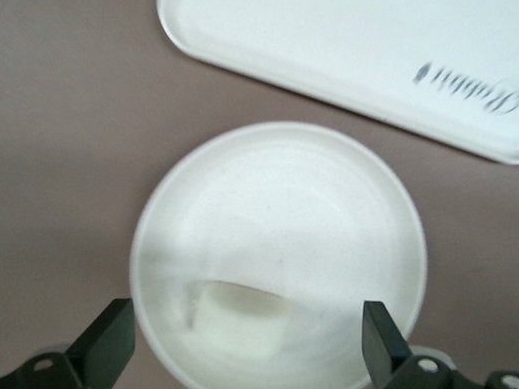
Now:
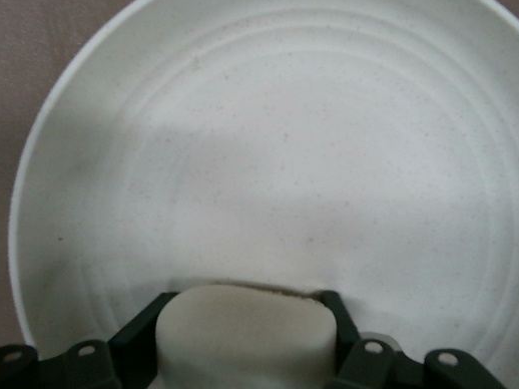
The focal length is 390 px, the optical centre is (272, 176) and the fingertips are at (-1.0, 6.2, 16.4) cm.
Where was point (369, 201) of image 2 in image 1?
[311, 241]
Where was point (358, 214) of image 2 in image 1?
[305, 247]
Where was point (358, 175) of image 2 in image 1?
[306, 227]
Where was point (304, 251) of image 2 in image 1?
[277, 267]
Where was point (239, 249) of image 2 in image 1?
[243, 265]
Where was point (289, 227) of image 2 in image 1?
[269, 254]
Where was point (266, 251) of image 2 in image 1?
[257, 267]
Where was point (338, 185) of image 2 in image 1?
[295, 233]
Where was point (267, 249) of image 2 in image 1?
[257, 266]
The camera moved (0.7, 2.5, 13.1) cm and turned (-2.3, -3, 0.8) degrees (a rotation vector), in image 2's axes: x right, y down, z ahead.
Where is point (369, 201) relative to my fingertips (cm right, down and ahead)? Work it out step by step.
Same point in image 1: (311, 241)
Lens distortion: small
With the camera's turn undone = (311, 241) rotated by (2.3, 3, -0.8) degrees = (332, 225)
Disparity in x = 332 − 369 = -37 px
Pixels from centre = 332 − 272 = 60 px
Depth = (focal length × move right − pixels from centre × move ahead) / disparity = (390 × 0.7 − 60 × 13.1) / (-37) = (273 − 786) / (-37) = -513 / (-37) = 13.9 cm
Right of the camera = (x − centre x) × depth / focal length = (369 − 272) × 13.9 / 390 = 3.5 cm
Down from the camera = (y − centre y) × depth / focal length = (201 − 176) × 13.9 / 390 = 0.9 cm
Offset = (right, down, depth) − fingertips = (3.5, 0.9, 13.9) − (-1.0, 6.2, 16.4) = (4.5, -5.3, -2.5) cm
Between the fingers? no
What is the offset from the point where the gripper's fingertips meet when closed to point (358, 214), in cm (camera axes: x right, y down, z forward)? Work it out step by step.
Same point in image 1: (305, 247)
Lens distortion: small
With the camera's turn undone = (305, 247) rotated by (2.3, 3, -0.8) degrees = (326, 231)
Disparity in x = 326 − 358 = -32 px
Pixels from centre = 326 − 272 = 54 px
Depth = (focal length × move right − pixels from centre × move ahead) / disparity = (390 × 0.7 − 54 × 13.1) / (-32) = (273 − 707.4) / (-32) = -434.4 / (-32) = 13.6 cm
Right of the camera = (x − centre x) × depth / focal length = (358 − 272) × 13.6 / 390 = 3.0 cm
Down from the camera = (y − centre y) × depth / focal length = (214 − 176) × 13.6 / 390 = 1.3 cm
Offset = (right, down, depth) − fingertips = (3.0, 1.3, 13.6) − (-1.0, 6.2, 16.4) = (4.0, -4.9, -2.8) cm
Between the fingers? no
